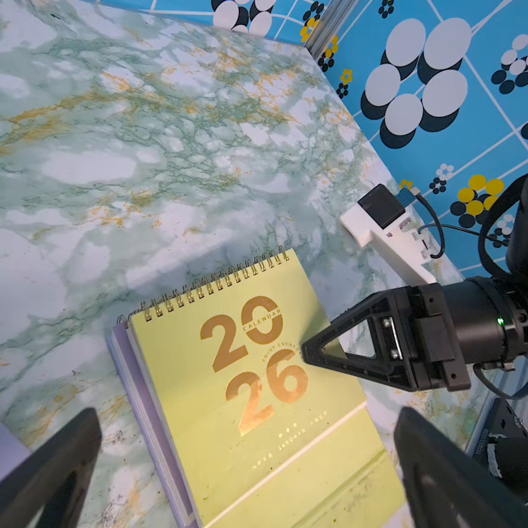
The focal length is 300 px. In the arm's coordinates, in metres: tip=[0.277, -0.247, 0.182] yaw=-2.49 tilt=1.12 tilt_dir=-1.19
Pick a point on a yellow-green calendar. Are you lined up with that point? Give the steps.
Yellow-green calendar: at (288, 470)
Going straight down, the gripper lands at: (130, 446)
Error right in the image ≈ 0.109 m
Error up in the image ≈ -0.013 m
Image right, in the arm's axes = (cos(yaw), sin(yaw)) = (cos(-2.49), sin(-2.49)) = (-0.795, -0.606)
Image up, in the arm's axes = (-sin(yaw), cos(yaw)) = (0.606, -0.795)
Move = error right × image right + error up × image up = 0.109 × (-0.795, -0.606) + (-0.013) × (0.606, -0.795) = (-0.095, -0.056) m
New position = tip + move = (0.277, -0.247) + (-0.095, -0.056) = (0.182, -0.303) m
Distance to move = √((-0.095)² + (-0.056)²) = 0.110 m
Lined up (within 0.02 m)? 0.110 ≥ 0.02, so no
